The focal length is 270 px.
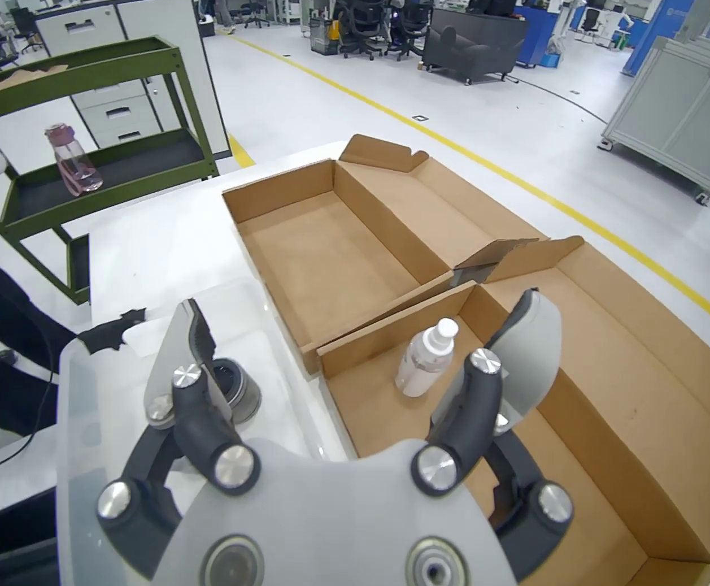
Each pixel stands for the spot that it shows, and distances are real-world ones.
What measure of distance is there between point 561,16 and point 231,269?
4914 mm

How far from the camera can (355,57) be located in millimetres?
3260

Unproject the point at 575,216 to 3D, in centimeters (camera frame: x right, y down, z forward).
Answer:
(121.8, -41.8, 144.5)

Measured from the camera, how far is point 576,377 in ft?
0.874

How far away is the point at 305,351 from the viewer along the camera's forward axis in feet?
0.899

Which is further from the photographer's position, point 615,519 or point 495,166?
point 495,166

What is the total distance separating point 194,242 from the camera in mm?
453

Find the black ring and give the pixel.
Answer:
(235,383)

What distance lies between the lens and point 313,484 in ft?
0.185

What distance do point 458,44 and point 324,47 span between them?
1.806 meters

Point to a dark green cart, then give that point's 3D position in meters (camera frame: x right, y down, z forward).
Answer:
[103,78], at (-0.642, -0.544, 0.590)

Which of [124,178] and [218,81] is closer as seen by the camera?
[124,178]

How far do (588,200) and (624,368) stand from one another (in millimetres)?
1760

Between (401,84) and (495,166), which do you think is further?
(401,84)

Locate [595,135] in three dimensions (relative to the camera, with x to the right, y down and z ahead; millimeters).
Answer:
(1987, -1289, 2069)

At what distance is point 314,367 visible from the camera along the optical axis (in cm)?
31.1

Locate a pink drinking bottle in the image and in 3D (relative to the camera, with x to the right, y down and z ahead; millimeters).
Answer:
(70, 160), at (-921, -426, 769)

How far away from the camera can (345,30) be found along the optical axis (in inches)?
124.02

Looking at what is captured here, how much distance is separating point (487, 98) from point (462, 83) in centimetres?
45.4

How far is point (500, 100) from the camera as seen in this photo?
2.440 metres
